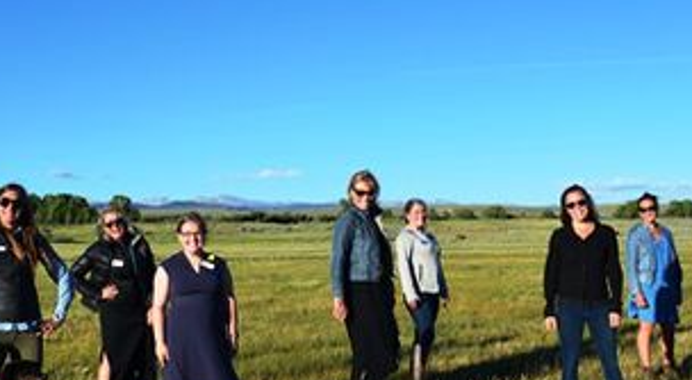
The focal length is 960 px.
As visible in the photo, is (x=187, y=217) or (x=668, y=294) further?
(x=668, y=294)

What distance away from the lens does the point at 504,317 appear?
1997 cm

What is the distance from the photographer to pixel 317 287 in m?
31.5

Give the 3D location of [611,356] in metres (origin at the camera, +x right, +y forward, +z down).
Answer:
(2.27, 8.42, 1.44)

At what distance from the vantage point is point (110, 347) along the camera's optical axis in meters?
9.65

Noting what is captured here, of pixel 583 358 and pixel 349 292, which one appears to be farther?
pixel 583 358

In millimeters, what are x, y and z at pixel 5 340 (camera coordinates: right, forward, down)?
(-2524, 6929, 1115)

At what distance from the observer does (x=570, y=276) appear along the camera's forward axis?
857 cm

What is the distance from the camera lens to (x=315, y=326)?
1807cm

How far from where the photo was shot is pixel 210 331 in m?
7.46

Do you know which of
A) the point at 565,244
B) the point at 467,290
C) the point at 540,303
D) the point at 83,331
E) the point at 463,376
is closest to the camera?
the point at 565,244

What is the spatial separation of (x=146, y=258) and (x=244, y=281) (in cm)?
2638

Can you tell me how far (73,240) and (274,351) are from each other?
6453cm

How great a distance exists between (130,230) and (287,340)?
5.67 meters

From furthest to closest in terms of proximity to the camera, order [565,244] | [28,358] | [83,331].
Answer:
[83,331], [565,244], [28,358]

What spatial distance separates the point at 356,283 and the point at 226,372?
179 cm

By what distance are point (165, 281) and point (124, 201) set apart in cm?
251

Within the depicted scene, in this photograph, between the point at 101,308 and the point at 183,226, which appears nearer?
the point at 183,226

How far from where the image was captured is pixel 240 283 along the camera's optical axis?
35.0m

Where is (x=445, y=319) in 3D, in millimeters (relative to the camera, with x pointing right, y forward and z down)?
(1950, 19245, 2590)

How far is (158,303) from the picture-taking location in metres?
7.51

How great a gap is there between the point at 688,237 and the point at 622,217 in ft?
34.2

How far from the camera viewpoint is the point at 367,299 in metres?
8.80
